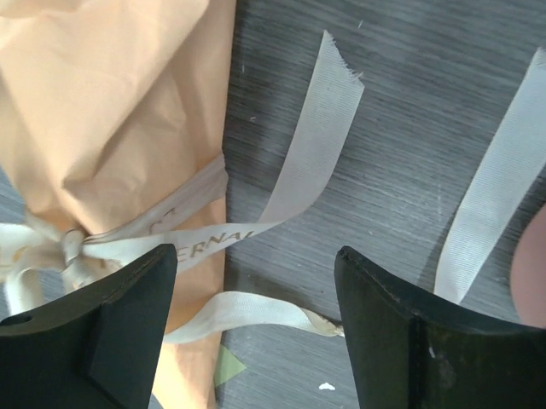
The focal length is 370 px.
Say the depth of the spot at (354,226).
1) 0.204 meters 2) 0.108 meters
1)
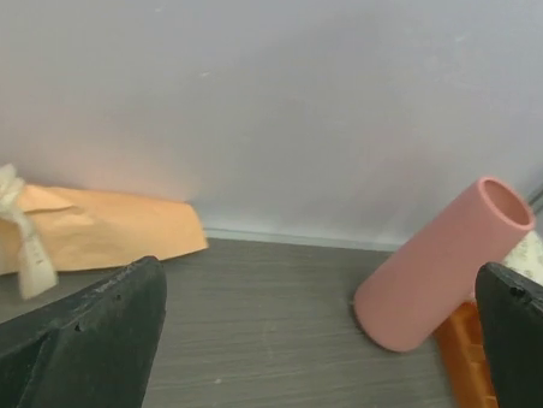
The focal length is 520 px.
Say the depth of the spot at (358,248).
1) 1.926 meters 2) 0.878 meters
2)
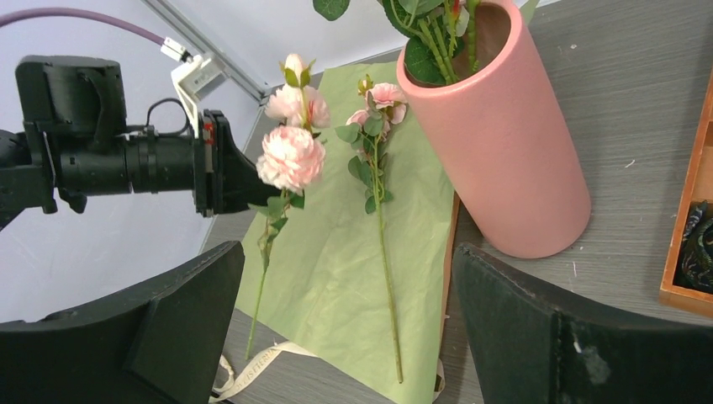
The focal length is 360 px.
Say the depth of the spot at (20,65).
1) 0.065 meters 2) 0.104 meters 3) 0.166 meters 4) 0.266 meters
4)
